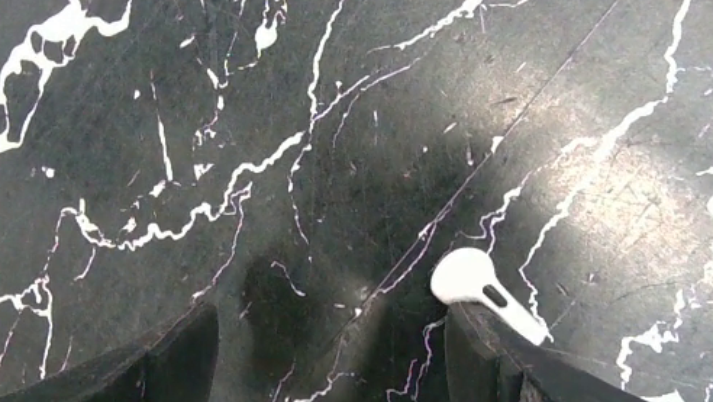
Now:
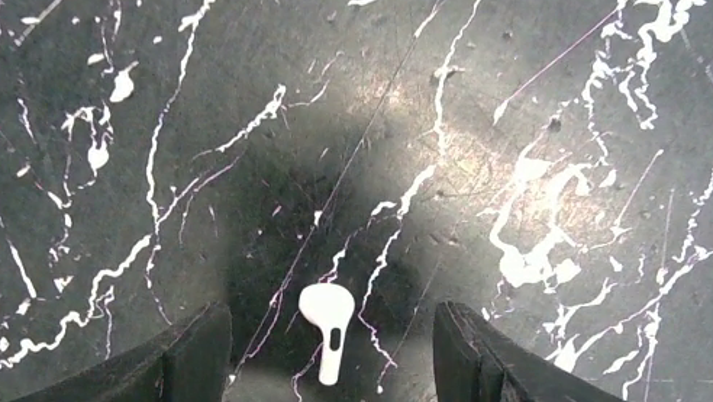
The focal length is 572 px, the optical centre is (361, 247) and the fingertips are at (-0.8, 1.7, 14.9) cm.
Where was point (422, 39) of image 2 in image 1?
out of view
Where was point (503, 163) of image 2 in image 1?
out of view
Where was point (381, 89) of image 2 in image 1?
out of view
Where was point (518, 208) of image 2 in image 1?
out of view
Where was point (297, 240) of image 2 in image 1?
[467, 166]
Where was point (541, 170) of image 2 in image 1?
out of view
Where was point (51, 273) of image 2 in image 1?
[192, 157]
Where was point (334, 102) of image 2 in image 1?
[545, 8]
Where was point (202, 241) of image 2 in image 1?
[357, 149]
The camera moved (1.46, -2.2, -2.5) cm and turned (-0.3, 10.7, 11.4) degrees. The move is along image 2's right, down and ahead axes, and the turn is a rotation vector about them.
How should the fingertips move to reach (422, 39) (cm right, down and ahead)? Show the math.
Match in image 1: out of view, so can't triangulate
Depth ≈ 16.6 cm
Right of the camera = (x − centre x) × depth ÷ focal length = (422 − 361) × 16.6 ÷ 572 = 1.8 cm
Down from the camera = (y − centre y) × depth ÷ focal length = (39 − 247) × 16.6 ÷ 572 = -6.0 cm
From the fingertips = (right, down, depth) − fingertips = (1.8, -6.0, 16.6) − (-0.8, 1.7, 14.9) = (2.6, -7.7, 1.7) cm
Is that point where the fingertips would close? no
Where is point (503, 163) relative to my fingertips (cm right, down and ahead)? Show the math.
Match in image 1: out of view, so can't triangulate
Depth ≈ 17.2 cm
Right of the camera = (x − centre x) × depth ÷ focal length = (503 − 361) × 17.2 ÷ 572 = 4.3 cm
Down from the camera = (y − centre y) × depth ÷ focal length = (163 − 247) × 17.2 ÷ 572 = -2.5 cm
From the fingertips = (right, down, depth) − fingertips = (4.3, -2.5, 17.2) − (-0.8, 1.7, 14.9) = (5.1, -4.2, 2.3) cm
Is that point where the fingertips would close? no
